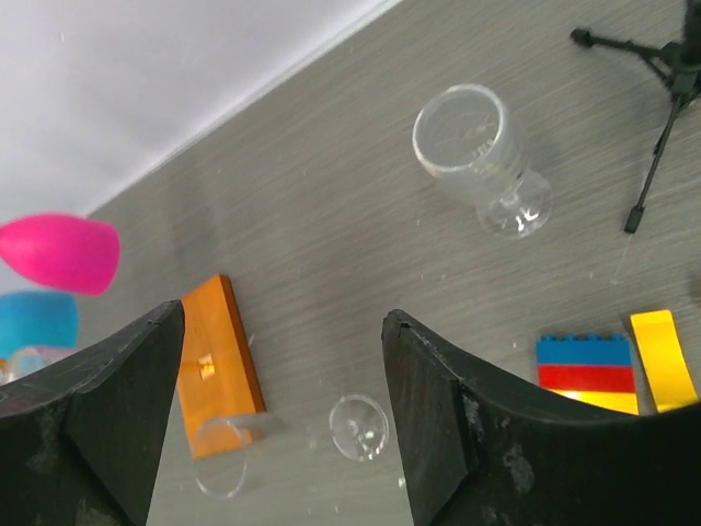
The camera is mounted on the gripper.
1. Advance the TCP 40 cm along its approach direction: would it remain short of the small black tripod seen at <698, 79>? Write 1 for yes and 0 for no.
0
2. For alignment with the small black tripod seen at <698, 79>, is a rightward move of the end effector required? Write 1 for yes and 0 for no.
1
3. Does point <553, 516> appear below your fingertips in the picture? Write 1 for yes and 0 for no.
1
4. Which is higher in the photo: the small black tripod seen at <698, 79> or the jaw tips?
the small black tripod seen at <698, 79>
